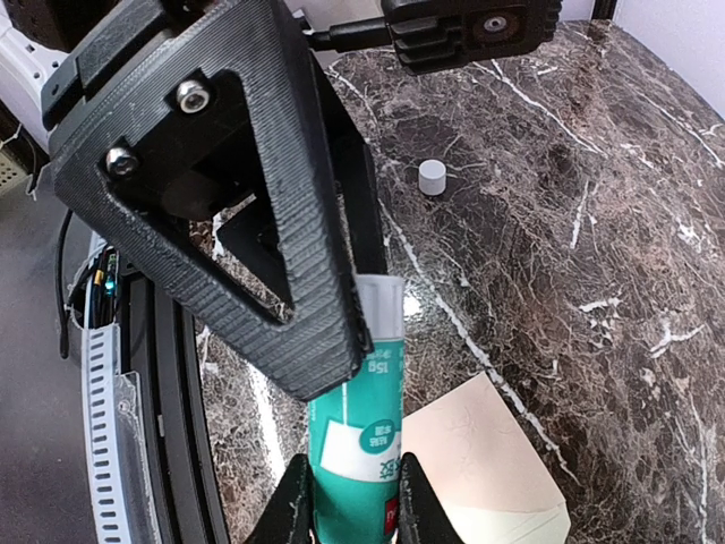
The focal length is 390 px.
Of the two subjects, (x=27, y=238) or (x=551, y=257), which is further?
(x=27, y=238)

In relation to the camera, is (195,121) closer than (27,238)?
Yes

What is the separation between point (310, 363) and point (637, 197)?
0.38 metres

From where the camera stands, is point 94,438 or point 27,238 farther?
point 27,238

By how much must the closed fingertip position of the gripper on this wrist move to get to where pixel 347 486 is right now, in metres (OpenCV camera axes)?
(-0.001, -0.004, -0.016)

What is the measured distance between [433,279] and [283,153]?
9.47 inches

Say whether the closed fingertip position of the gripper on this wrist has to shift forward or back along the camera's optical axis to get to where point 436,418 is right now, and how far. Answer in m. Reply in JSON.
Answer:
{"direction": "forward", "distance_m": 0.150}

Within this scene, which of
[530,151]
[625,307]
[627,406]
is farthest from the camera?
[530,151]

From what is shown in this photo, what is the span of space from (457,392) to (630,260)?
0.633 ft

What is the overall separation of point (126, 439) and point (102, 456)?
0.03 metres

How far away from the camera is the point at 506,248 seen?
29.8 centimetres

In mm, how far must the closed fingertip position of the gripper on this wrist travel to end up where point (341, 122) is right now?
108

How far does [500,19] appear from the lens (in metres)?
0.09

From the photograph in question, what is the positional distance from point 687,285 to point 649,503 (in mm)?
188

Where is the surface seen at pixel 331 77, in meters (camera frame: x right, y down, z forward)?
(-0.026, -0.243, 0.442)

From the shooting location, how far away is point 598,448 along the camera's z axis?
0.21 metres

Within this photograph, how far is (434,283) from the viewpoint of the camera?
0.960 feet

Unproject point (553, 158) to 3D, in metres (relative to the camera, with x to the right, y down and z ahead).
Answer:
(0.198, -0.113, 0.336)

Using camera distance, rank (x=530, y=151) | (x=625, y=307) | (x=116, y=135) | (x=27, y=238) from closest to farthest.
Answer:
(x=116, y=135), (x=625, y=307), (x=530, y=151), (x=27, y=238)

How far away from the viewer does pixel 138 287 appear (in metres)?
0.33

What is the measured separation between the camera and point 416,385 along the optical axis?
25.8cm

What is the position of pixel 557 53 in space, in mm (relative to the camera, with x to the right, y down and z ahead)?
(282, -300, 422)

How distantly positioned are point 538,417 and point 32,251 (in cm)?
57.6

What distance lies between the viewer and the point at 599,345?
0.25m

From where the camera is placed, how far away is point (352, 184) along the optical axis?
12.5cm

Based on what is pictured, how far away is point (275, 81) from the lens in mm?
65

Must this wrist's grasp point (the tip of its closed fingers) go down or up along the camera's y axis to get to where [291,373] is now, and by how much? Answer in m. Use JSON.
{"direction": "up", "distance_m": 0.032}
